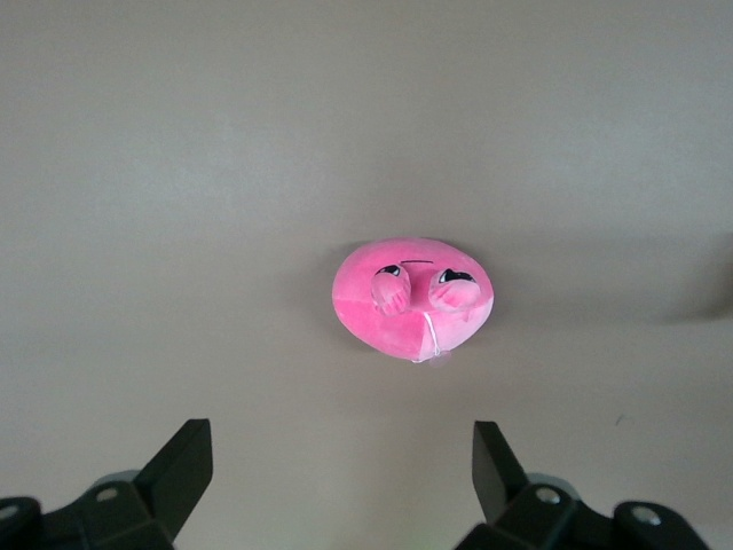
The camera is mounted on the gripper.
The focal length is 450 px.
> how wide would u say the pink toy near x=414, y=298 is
17.4 centimeters
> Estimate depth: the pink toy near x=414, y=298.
47.0 centimeters
